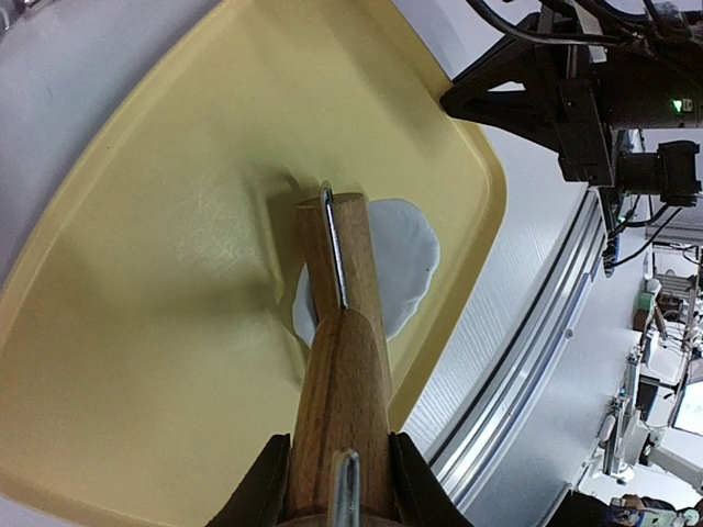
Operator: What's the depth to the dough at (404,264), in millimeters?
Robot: About 183 millimeters.
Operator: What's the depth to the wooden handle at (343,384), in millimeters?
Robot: About 94 millimeters.
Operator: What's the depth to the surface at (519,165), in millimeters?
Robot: About 290 millimeters.
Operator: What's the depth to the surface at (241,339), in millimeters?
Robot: About 165 millimeters.
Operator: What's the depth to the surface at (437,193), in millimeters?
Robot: About 228 millimeters.
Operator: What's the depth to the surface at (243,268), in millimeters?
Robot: About 163 millimeters.
